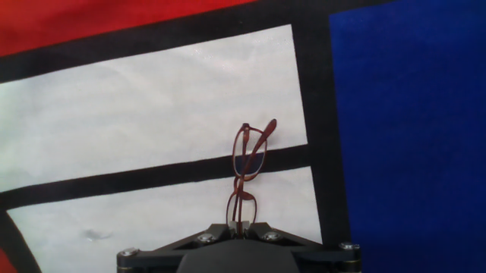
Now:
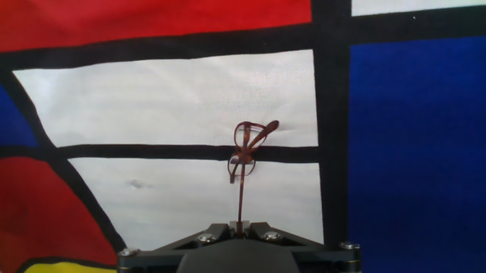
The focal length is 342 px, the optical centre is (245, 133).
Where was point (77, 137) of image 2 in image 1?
[22, 176]
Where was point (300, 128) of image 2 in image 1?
[286, 123]
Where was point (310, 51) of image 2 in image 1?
[289, 26]
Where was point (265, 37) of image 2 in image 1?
[241, 16]
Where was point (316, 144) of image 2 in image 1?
[305, 141]
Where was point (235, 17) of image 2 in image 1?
out of view
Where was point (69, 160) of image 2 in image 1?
[9, 212]
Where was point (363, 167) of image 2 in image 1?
[359, 163]
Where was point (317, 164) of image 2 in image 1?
[308, 168]
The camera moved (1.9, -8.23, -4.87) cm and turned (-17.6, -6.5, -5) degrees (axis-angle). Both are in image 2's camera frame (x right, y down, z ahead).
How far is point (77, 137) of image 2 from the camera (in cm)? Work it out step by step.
In image 1: (22, 176)
Lens distortion: small
Without the rotation = (22, 176) rotated by (17.6, 6.5, 5) degrees = (72, 53)
Parallax in y = 53 - 137 = -84 px
Pixels from centre = 53 - 133 = -80 px
Depth = (focal length · move down - pixels from centre · move ahead) / parallax = (342 · (-8.23) - (-80) · (-4.87)) / (-84) = (-2814.66 - 389.6) / (-84) = -3204.26 / (-84) = 38.1 cm
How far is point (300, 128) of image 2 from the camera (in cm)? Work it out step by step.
In image 1: (286, 123)
Lens distortion: small
Without the rotation = (286, 123) rotated by (17.6, 6.5, 5) degrees = (336, 18)
Parallax in y = 18 - 128 = -110 px
Pixels from centre = 18 - 133 = -115 px
Depth = (focal length · move down - pixels from centre · move ahead) / parallax = (342 · (-8.23) - (-115) · (-4.87)) / (-110) = (-2814.66 - 560.05) / (-110) = -3374.71 / (-110) = 30.7 cm
